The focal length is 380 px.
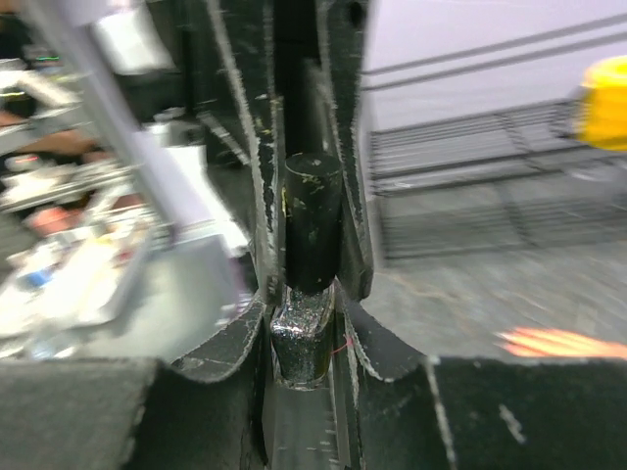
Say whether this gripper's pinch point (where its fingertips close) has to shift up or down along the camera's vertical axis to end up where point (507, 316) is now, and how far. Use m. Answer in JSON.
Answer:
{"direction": "down", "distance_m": 0.083}

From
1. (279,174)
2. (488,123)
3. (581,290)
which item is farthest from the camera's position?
(488,123)

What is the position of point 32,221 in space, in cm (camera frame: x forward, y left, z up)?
(159.3, 117.3, 6.0)

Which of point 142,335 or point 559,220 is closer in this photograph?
point 559,220

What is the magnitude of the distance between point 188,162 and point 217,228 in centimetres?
34.1

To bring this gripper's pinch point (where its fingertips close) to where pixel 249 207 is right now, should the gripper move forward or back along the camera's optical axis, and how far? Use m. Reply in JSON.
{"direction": "back", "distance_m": 0.021}

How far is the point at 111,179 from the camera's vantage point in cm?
113.9

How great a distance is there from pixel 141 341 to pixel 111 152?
1.147ft

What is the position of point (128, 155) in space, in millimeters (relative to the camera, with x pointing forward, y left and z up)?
(713, 342, 151)

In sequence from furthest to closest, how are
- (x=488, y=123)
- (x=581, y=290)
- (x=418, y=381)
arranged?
(x=488, y=123) → (x=581, y=290) → (x=418, y=381)

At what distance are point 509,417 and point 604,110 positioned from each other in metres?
0.560

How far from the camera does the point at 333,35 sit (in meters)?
0.112

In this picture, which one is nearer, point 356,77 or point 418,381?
point 418,381

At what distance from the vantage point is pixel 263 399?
0.062m

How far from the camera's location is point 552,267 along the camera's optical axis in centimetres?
52.7

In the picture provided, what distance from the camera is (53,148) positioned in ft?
3.823

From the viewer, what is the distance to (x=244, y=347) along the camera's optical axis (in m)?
0.084

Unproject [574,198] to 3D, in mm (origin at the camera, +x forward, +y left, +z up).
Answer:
(608, -422, 60)

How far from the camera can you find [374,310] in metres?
0.549

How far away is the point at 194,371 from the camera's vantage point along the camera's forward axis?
0.063m

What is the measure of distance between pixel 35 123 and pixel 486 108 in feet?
2.650

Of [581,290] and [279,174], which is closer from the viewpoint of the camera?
[279,174]

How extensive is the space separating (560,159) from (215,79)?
74.1 cm

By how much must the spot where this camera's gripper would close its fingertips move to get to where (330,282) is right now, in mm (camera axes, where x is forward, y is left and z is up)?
(-40, -7, 8)

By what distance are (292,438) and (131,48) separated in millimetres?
448

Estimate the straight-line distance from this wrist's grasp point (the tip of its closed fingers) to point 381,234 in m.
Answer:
0.533

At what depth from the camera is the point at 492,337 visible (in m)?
0.473
